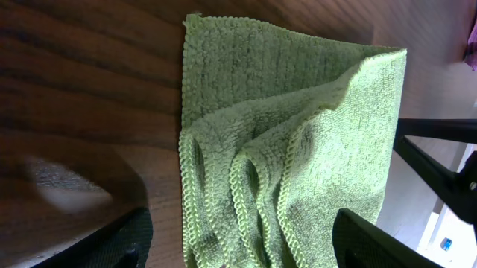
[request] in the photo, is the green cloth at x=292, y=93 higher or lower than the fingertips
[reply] Higher.
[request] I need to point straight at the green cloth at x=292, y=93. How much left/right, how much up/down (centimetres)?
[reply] Right 2.6 centimetres, up 3.8 centimetres.
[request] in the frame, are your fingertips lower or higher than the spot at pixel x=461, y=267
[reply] Higher.
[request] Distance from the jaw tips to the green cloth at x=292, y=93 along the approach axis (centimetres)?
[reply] 4.3 centimetres.
